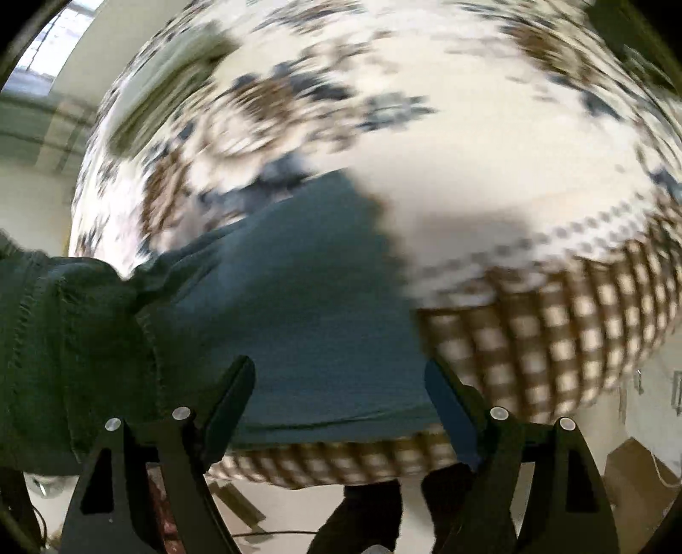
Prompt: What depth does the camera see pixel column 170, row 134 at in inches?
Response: 12.2 inches.

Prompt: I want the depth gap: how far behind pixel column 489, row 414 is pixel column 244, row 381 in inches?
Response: 1.1 inches.

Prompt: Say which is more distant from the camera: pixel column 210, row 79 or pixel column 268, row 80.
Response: Pixel column 210, row 79.

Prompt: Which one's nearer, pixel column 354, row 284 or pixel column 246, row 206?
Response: Pixel column 354, row 284.

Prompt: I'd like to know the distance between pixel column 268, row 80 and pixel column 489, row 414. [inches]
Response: 15.2 inches.

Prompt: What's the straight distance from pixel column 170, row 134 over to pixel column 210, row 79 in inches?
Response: 4.5 inches.

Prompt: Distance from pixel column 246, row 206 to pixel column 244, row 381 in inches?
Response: 7.8 inches.

